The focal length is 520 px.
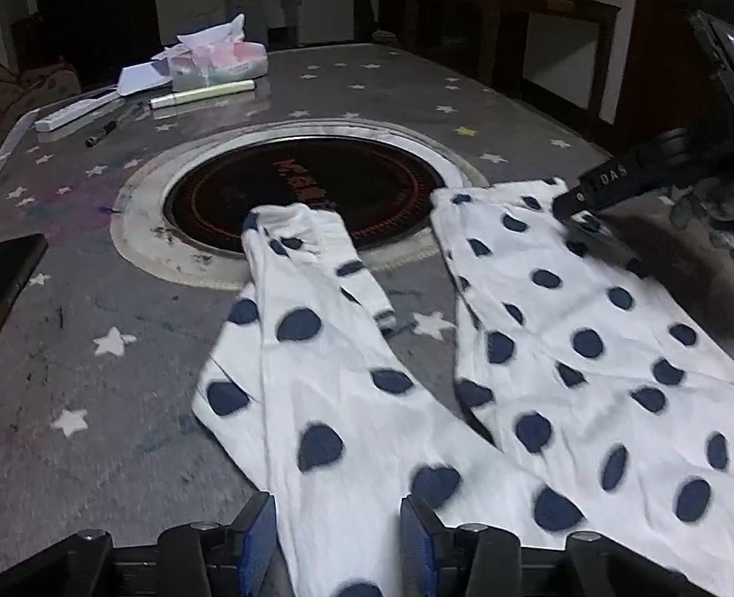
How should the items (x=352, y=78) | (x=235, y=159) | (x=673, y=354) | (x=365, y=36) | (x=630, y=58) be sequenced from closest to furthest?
(x=673, y=354) < (x=235, y=159) < (x=352, y=78) < (x=630, y=58) < (x=365, y=36)

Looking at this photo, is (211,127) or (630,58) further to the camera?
(630,58)

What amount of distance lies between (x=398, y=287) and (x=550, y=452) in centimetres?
14.4

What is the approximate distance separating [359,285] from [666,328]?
0.193 m

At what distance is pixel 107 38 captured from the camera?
3.662 metres

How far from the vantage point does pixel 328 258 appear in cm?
30.6

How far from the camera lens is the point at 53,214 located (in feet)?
1.332

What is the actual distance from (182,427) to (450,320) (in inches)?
6.11

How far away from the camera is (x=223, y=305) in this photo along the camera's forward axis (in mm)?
297

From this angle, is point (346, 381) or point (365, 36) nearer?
point (346, 381)

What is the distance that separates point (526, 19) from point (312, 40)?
203.1 centimetres

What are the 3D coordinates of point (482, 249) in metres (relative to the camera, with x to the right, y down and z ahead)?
(0.077, -0.033, 0.336)

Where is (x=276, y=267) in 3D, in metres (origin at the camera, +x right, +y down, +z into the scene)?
(-0.046, -0.016, 0.262)

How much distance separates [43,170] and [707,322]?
2.135ft

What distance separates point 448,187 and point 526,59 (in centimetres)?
291.6

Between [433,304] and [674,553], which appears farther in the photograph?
[433,304]

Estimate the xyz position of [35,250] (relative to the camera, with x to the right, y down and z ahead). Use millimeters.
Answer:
(-255, -47, 341)

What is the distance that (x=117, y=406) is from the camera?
23.5 centimetres

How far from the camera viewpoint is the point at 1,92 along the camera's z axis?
2666 millimetres

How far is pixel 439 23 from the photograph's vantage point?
3.825 meters

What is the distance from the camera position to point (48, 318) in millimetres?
290

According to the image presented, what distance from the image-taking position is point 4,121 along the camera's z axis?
2.463m

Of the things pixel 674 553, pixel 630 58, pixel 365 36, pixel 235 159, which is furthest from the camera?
pixel 365 36
